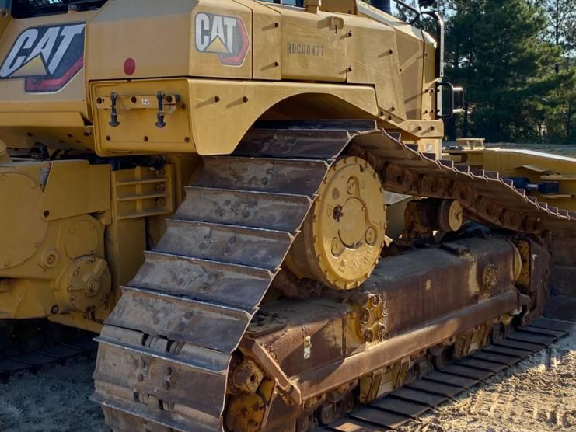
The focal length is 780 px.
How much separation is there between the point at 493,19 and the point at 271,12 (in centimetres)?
2731

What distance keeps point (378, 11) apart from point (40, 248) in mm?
3249

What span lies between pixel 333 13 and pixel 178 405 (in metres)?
2.58

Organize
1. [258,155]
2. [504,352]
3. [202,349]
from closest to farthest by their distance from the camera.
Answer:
[202,349]
[258,155]
[504,352]

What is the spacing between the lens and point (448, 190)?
18.6 ft

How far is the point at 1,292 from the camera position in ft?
14.4

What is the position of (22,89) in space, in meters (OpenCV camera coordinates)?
(-1.58, -0.75, 4.49)

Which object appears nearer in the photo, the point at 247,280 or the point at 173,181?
the point at 247,280

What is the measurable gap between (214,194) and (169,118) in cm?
55

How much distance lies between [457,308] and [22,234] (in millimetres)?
3037

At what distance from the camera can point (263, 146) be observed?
4362mm

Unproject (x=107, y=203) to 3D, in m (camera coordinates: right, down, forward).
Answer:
(-1.10, -0.08, 4.68)

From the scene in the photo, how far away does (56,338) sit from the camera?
601cm

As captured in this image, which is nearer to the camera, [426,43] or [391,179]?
[391,179]

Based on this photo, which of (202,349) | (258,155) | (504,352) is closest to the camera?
(202,349)

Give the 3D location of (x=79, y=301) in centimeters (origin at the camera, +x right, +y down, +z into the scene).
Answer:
(-123, 50, 456)

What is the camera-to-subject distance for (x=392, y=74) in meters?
5.37

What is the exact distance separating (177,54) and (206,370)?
149cm

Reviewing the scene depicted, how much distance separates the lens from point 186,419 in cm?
353

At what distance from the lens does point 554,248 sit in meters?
7.31

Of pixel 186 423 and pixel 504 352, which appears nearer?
pixel 186 423

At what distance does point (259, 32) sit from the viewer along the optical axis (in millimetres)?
4099

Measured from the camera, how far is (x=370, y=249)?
455 centimetres
